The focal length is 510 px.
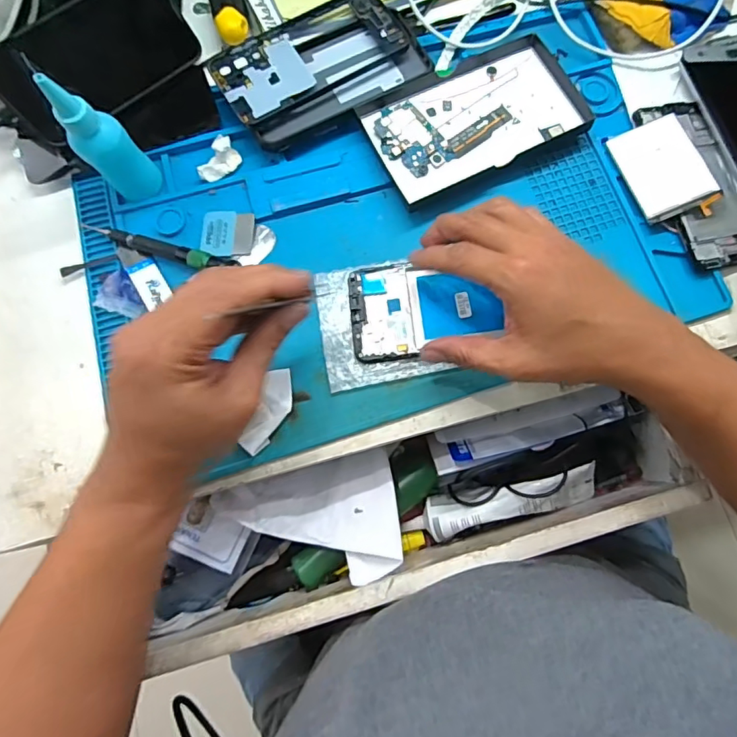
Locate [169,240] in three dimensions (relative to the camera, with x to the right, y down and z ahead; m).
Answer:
(-0.154, -0.104, 0.416)

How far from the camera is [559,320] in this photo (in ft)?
0.95

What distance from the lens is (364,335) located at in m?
0.38

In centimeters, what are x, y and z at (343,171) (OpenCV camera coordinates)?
(-1.9, -16.7, 41.4)

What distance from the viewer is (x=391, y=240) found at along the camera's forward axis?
406 millimetres

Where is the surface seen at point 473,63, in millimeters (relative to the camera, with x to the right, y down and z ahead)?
(94, -273, 416)

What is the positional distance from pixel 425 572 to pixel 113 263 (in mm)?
338

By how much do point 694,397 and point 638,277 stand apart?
0.14 metres

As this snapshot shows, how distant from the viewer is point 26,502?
15.52 inches

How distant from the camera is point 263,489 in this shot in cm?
43.3

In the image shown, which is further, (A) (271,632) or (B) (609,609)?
(A) (271,632)

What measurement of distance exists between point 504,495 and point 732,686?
0.20 m

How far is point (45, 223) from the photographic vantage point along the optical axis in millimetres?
440

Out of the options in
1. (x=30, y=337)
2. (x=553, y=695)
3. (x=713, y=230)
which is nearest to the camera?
(x=553, y=695)

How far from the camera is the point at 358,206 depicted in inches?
16.41

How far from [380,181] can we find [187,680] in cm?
48.7

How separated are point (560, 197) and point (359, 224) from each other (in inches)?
6.78

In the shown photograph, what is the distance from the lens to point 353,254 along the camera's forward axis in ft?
1.34

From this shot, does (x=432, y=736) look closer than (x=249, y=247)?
Yes

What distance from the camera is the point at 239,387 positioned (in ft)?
0.98

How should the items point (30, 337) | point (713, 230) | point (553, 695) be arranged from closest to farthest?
point (553, 695) < point (713, 230) < point (30, 337)

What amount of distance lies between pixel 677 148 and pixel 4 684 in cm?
55.6
